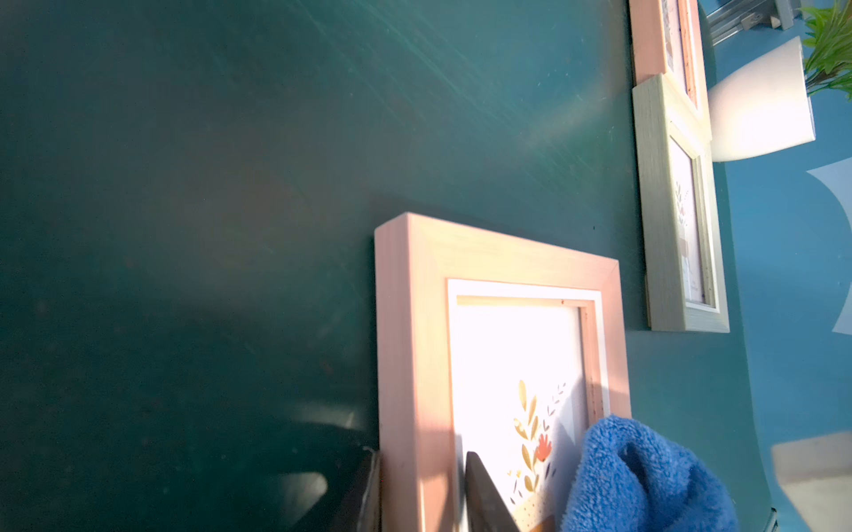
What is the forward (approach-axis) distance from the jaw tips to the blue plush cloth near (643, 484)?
0.6 cm
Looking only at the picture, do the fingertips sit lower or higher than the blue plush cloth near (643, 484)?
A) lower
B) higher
B
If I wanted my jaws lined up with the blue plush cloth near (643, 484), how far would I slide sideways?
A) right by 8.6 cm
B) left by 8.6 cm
A
